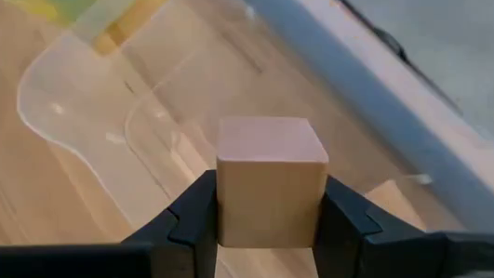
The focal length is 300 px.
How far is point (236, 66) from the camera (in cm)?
21.6
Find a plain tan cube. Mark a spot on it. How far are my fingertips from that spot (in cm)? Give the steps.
Where the fingertips would meet: at (259, 181), depth ~ 10.9 cm
Plain tan cube: at (272, 153), depth ~ 8.2 cm
Forward = object depth - fingertip depth = 8.2 - 10.9 = -2.7 cm
Right of the fingertips ~ 0.1 cm
Down from the fingertips ~ -1.2 cm
Total distance = sqrt(forward**2 + right**2 + down**2) = sqrt((-2.7)**2 + 0.1**2 + (-1.2)**2) = 3.0 cm
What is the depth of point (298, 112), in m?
0.203
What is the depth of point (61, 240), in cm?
21.3
